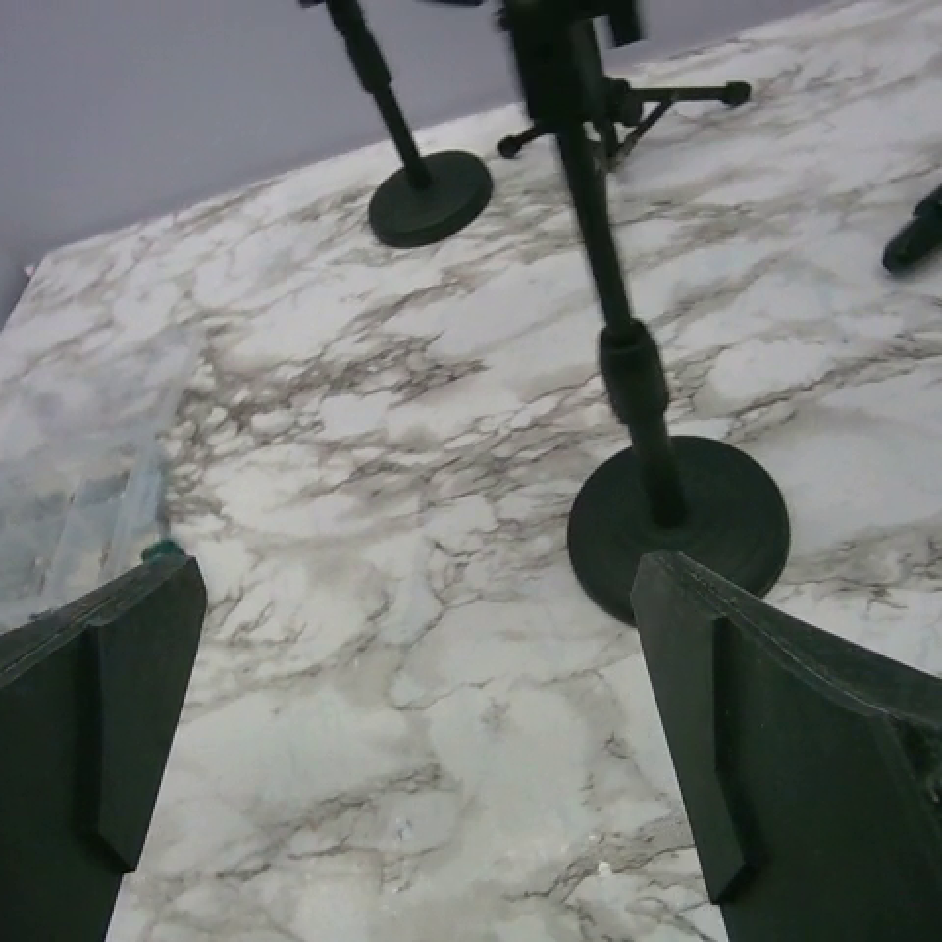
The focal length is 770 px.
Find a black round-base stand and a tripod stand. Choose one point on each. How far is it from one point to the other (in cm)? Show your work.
Black round-base stand: pixel (411, 216), depth ≈ 62.5 cm
Tripod stand: pixel (699, 499), depth ≈ 38.8 cm
Offset across the image ≈ 27.2 cm
Depth offset = 62.5 − 38.8 = 23.7 cm
Straight-line distance = √(offset across the image² + depth offset²) = √(27.2² + 23.7²) = 36.1 cm
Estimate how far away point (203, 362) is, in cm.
63.9
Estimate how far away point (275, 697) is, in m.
0.428
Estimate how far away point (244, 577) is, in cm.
48.7
